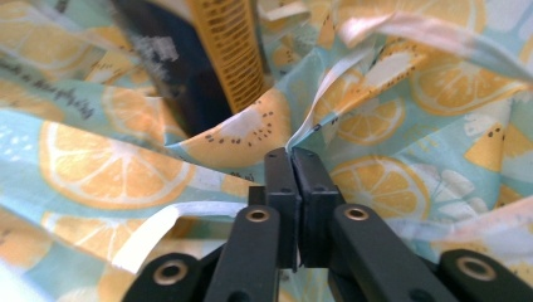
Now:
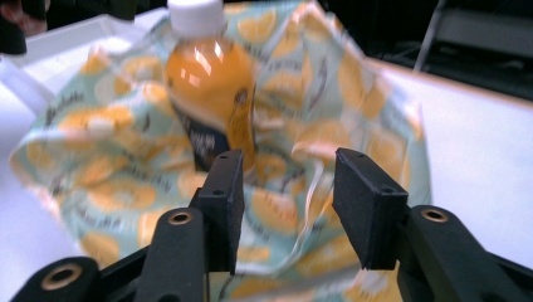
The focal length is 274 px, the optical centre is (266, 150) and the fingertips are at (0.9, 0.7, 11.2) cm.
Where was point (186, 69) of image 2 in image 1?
out of view
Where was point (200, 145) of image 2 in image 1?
[150, 57]
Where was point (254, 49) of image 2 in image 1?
out of view
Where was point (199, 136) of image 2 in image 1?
[147, 42]
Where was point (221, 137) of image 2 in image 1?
[186, 30]
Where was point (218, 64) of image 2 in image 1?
out of view
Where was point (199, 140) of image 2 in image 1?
[148, 49]
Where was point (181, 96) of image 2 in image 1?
out of view
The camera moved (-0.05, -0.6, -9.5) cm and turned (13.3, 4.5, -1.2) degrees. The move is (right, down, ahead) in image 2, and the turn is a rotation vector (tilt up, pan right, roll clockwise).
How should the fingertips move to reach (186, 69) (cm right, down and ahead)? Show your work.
Same point in image 1: out of view, so can't triangulate
Depth by eye ≈ 15.7 cm
Right of the camera = (x − centre x) × depth / focal length = (186 − 266) × 15.7 / 274 = -4.6 cm
Down from the camera = (y − centre y) × depth / focal length = (69 − 150) × 15.7 / 274 = -4.6 cm
Offset = (right, down, depth) − fingertips = (-4.6, -4.6, 15.7) − (0.9, 0.7, 11.2) = (-5.5, -5.3, 4.5) cm
Between the fingers? no
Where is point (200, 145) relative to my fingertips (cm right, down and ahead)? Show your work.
Same point in image 1: (150, 57)
Lens distortion: small
With the camera's turn undone = (150, 57) rotated by (-13.3, -4.5, 1.2) degrees = (132, 119)
Parallax in x = 132 − 200 = -68 px
Pixels from centre = 132 − 266 = -134 px
Depth = (focal length × move right − pixels from centre × move ahead) / parallax = (274 × (-0.05) − (-134) × (-9.5)) / (-68) = (-13.7 − 1273) / (-68) = -1286.7 / (-68) = 18.9 cm
Right of the camera = (x − centre x) × depth / focal length = (200 − 266) × 18.9 / 274 = -4.6 cm
Down from the camera = (y − centre y) × depth / focal length = (145 − 150) × 18.9 / 274 = -0.3 cm
Offset = (right, down, depth) − fingertips = (-4.6, -0.3, 18.9) − (0.9, 0.7, 11.2) = (-5.5, -1.0, 7.7) cm
Between the fingers? no
